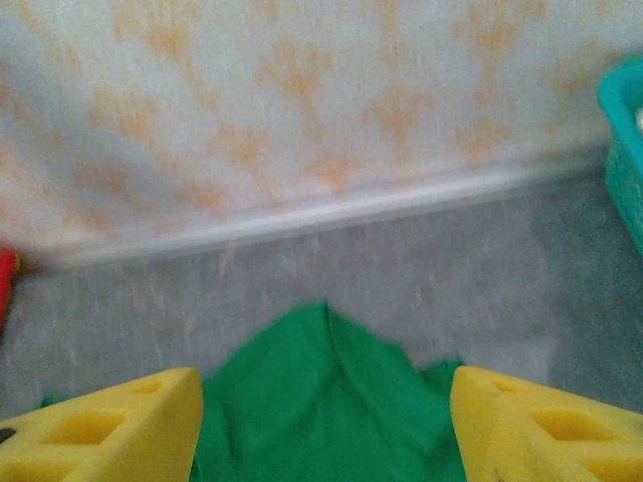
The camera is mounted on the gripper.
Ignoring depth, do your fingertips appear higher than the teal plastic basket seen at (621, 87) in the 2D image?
no
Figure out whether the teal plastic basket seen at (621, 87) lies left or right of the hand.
right
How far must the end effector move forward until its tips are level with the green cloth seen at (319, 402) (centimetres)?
approx. 17.2 cm
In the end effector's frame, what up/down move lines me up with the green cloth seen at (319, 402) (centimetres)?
down: 20.2 cm
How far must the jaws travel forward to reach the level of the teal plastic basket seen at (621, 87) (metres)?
approx. 0.228 m
